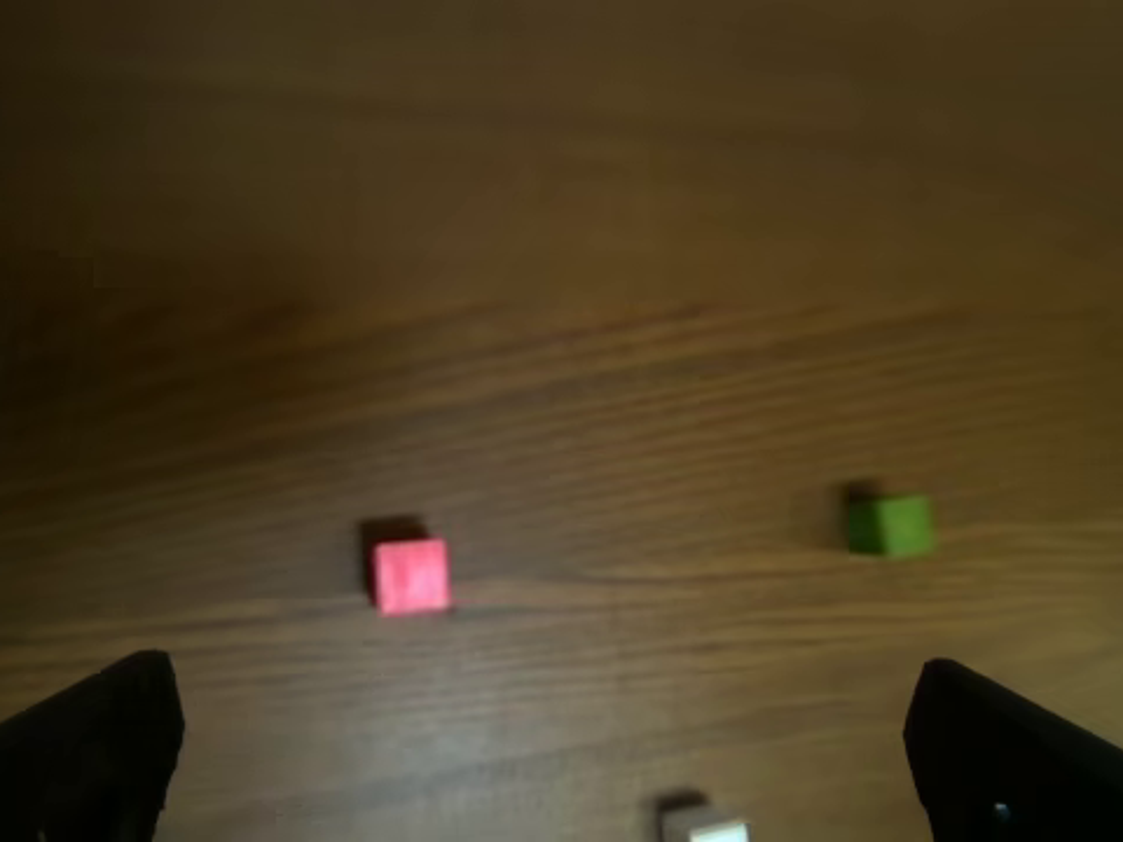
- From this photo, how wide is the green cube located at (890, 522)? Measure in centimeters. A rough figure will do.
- 4 cm
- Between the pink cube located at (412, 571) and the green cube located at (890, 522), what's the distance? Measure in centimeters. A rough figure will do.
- 23 cm
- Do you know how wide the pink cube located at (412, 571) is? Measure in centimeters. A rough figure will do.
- 3 cm
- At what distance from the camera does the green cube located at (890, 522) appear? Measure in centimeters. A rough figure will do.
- 36 cm
